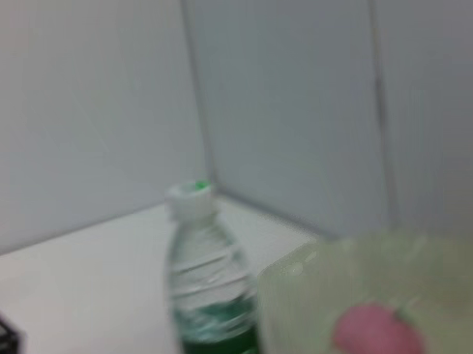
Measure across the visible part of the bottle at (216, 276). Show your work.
Real span: about 5.7 cm
Opposite edges: (166, 282), (252, 272)
Apparent span = sqrt((252 - 166)^2 + (282 - 272)^2) = 87 px
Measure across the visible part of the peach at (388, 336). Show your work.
Real span: about 5.9 cm
Opposite edges: (333, 336), (421, 336)
Apparent span = 421 - 333 = 88 px
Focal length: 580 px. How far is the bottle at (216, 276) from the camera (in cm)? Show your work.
Distance = focal length * real span / apparent span = 580 * 5.7 / 87 = 38.0 cm
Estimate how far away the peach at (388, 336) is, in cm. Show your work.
Distance = focal length * real span / apparent span = 580 * 5.9 / 88 = 38.9 cm
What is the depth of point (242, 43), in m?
0.749
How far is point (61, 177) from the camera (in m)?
0.837
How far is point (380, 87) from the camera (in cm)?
55.7
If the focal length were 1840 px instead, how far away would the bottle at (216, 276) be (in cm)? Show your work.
Distance = focal length * real span / apparent span = 1840 * 5.7 / 87 = 120.6 cm
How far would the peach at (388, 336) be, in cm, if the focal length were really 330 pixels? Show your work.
Distance = focal length * real span / apparent span = 330 * 5.9 / 88 = 22.1 cm
